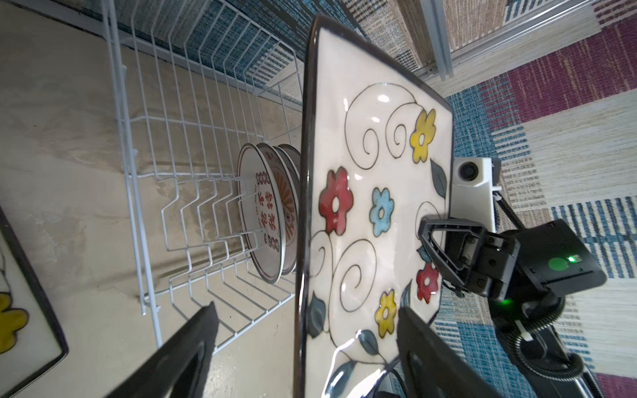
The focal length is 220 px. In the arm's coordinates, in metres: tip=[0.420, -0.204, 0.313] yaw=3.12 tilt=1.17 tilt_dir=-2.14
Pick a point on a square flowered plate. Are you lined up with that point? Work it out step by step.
Square flowered plate: pixel (372, 206)
Going straight down, the gripper lands at: (113, 309)
Error right in the image ≈ 0.054 m
Error up in the image ≈ 0.063 m
Image right, in the arm's axes = (cos(yaw), sin(yaw)) = (cos(3.12), sin(3.12)) = (-1.000, 0.022)
Image up, in the arm's axes = (-sin(yaw), cos(yaw)) = (-0.022, -1.000)
Move = error right · image right + error up · image up = 0.054 · (-1.000, 0.022) + 0.063 · (-0.022, -1.000) = (-0.055, -0.062) m
Target = tip + move = (0.420, -0.204) + (-0.055, -0.062) = (0.365, -0.266) m
Distance to move = √((-0.055)² + (-0.062)²) = 0.083 m
Lined up (within 0.02 m)? 0.083 ≥ 0.02, so no
